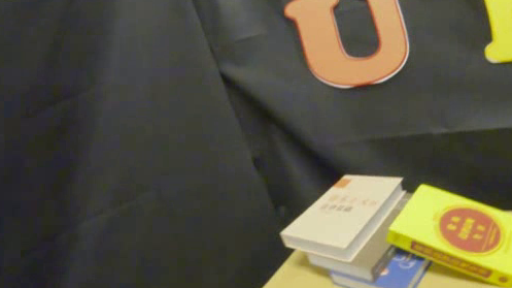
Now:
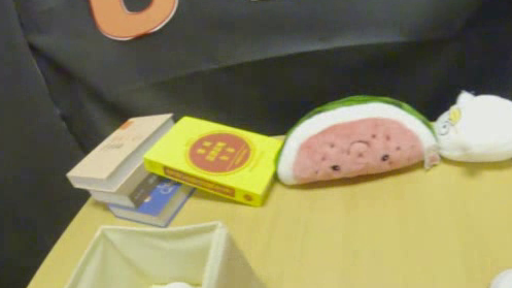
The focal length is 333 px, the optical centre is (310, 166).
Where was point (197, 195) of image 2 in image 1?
[435, 271]
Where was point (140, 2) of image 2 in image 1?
[363, 47]
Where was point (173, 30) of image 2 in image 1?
[399, 84]
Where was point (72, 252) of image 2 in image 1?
out of view
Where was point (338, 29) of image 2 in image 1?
out of view
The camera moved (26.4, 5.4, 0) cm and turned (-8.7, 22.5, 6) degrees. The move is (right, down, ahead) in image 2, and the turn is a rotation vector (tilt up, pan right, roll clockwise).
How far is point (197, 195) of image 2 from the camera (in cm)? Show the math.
Same point in image 1: (435, 271)
Lens distortion: too large to triangulate
Depth ≈ 65.4 cm
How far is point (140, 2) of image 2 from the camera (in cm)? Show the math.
Same point in image 1: (363, 47)
Lens distortion: too large to triangulate
Depth ≈ 72.1 cm
